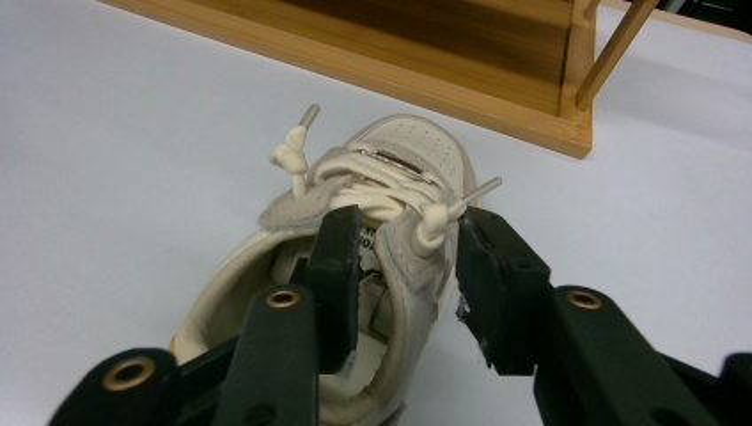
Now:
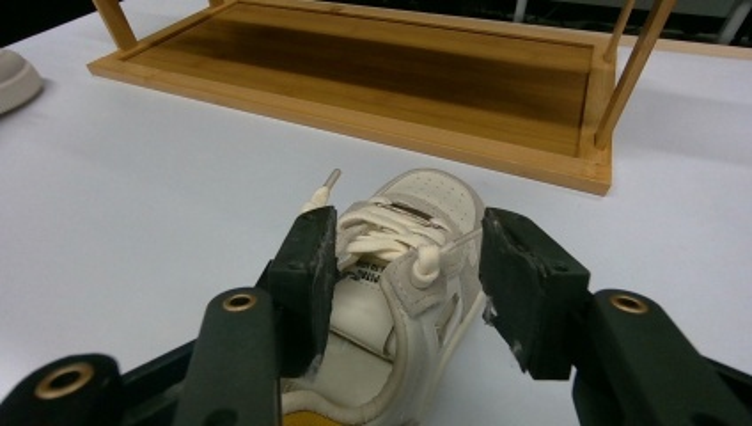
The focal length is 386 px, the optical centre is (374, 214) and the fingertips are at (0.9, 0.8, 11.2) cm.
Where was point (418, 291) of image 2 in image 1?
[420, 259]
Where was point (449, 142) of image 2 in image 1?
[428, 89]
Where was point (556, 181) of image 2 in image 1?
[536, 141]
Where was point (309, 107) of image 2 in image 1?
[268, 32]
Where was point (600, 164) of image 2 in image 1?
[581, 125]
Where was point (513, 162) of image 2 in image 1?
[494, 116]
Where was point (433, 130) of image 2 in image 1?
[411, 73]
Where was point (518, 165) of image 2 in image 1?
[499, 120]
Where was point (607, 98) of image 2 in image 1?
[589, 58]
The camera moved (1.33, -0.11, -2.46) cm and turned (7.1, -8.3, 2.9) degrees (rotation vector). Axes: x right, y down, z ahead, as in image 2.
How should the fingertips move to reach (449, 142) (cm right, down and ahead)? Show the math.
Same point in image 1: (428, 89)
Lens distortion: small
With the camera's turn undone = (428, 89) rotated by (-7.1, 8.3, -2.9) degrees = (479, 133)
Disparity in x = 479 − 449 = 30 px
Pixels from centre = 479 − 374 = 105 px
Depth = (focal length × move right − pixels from centre × move ahead) ÷ disparity = (386 × 1.33 − 105 × (-2.46)) ÷ 30 = (513.38 − (-258.3)) ÷ 30 = 771.68 ÷ 30 = 25.7 cm
Right of the camera = (x − centre x) × depth ÷ focal length = (449 − 374) × 25.7 ÷ 386 = 5.0 cm
Down from the camera = (y − centre y) × depth ÷ focal length = (142 − 214) × 25.7 ÷ 386 = -4.8 cm
From the fingertips = (right, down, depth) − fingertips = (5.0, -4.8, 25.7) − (0.9, 0.8, 11.2) = (4.1, -5.6, 14.5) cm
Between the fingers? no
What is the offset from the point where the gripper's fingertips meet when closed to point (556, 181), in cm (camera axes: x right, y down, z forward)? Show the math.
Same point in image 1: (536, 141)
Lens distortion: small
With the camera's turn undone = (536, 141) rotated by (-7.1, 8.3, -2.9) degrees = (600, 176)
Disparity in x = 600 − 556 = 44 px
Pixels from centre = 600 − 374 = 226 px
Depth = (focal length × move right − pixels from centre × move ahead) ÷ disparity = (386 × 1.33 − 226 × (-2.46)) ÷ 44 = (513.38 − (-555.96)) ÷ 44 = 1069.34 ÷ 44 = 24.3 cm
Right of the camera = (x − centre x) × depth ÷ focal length = (556 − 374) × 24.3 ÷ 386 = 11.5 cm
Down from the camera = (y − centre y) × depth ÷ focal length = (181 − 214) × 24.3 ÷ 386 = -2.1 cm
From the fingertips = (right, down, depth) − fingertips = (11.5, -2.1, 24.3) − (0.9, 0.8, 11.2) = (10.6, -2.9, 13.1) cm
Between the fingers? no
